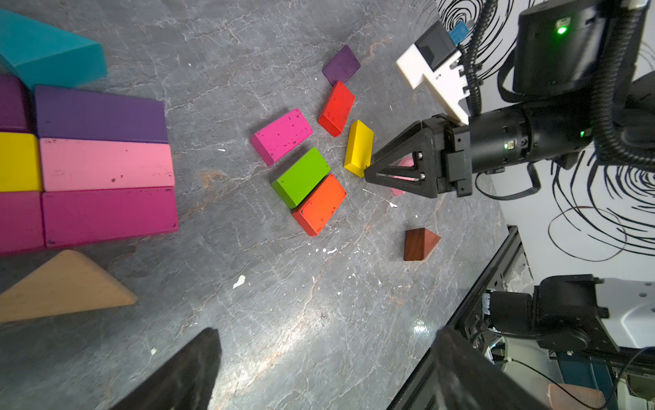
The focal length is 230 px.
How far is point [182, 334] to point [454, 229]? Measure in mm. around 418 millimeters
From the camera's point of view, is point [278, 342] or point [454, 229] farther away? point [454, 229]
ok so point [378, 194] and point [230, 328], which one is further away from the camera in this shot point [378, 194]
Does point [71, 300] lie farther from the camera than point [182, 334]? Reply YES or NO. NO
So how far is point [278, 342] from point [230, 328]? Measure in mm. around 44 millimeters
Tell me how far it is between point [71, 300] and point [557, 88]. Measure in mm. around 346 millimeters
